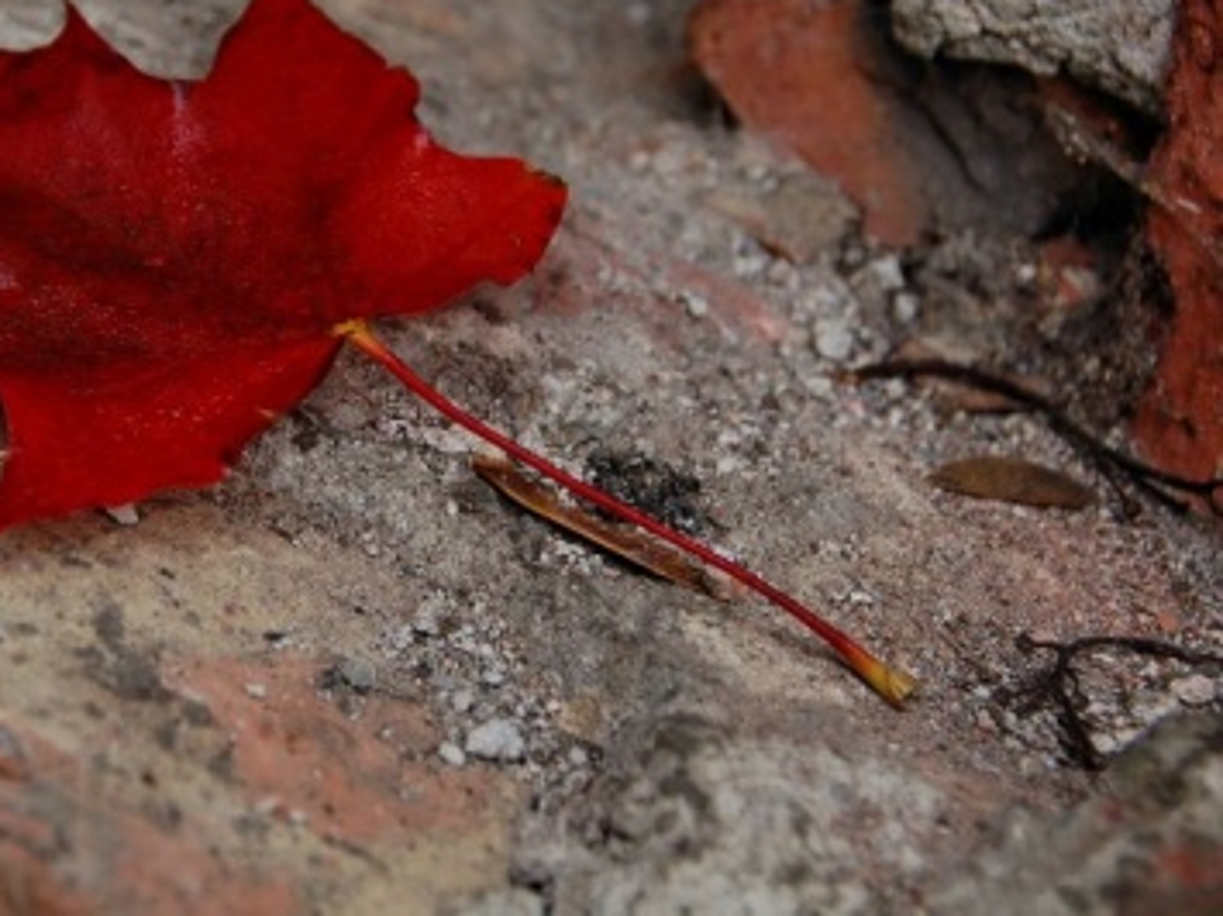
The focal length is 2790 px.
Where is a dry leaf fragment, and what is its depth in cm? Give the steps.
Pixel: (1014, 483)
Edges: (935, 470), (1093, 497)
Size in the image = sqrt((1093 - 935)**2 + (497 - 470)**2) = 160 px
True size ~ 1.6 cm
Depth = focal length * true size / size in the image = 2790 * 1.6 / 160 = 27.9 cm
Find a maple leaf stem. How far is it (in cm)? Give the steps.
Pixel: (683, 542)
Edges: (339, 328), (911, 693)
Size in the image = sqrt((911 - 339)**2 + (693 - 328)**2) = 679 px
True size ~ 6.2 cm
Depth = focal length * true size / size in the image = 2790 * 6.2 / 679 = 25.5 cm
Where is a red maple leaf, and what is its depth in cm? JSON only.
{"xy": [163, 256], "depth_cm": 26.8}
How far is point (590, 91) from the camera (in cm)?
33.4
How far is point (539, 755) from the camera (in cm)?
24.9
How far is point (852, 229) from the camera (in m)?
0.312
